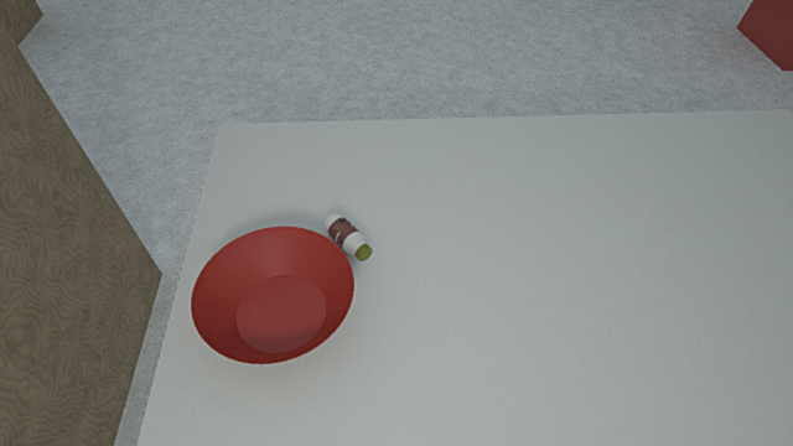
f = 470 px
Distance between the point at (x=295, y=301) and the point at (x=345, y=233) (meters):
0.143
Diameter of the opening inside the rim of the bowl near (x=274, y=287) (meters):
0.238
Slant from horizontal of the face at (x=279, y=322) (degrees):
0
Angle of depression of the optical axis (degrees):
50
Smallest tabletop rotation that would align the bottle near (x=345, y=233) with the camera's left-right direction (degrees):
49
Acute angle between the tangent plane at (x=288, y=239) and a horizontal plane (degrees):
58
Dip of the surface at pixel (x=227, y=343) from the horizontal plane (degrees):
56
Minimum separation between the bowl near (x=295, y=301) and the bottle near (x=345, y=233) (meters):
0.047
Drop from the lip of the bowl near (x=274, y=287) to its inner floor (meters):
0.072
